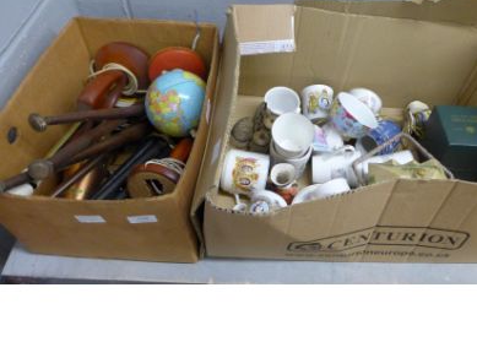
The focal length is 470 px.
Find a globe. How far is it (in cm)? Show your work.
Pixel: (175, 102)
Edges: (167, 134), (183, 70)
Span in pixels = sqrt((183 - 167)^2 + (134 - 70)^2) = 66 px
Actual span: about 11.0 cm
Depth = focal length * actual span / span in pixels = 470 * 11.0 / 66 = 78.3 cm
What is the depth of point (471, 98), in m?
0.932
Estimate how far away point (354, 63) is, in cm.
89.7
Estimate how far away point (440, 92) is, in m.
0.957
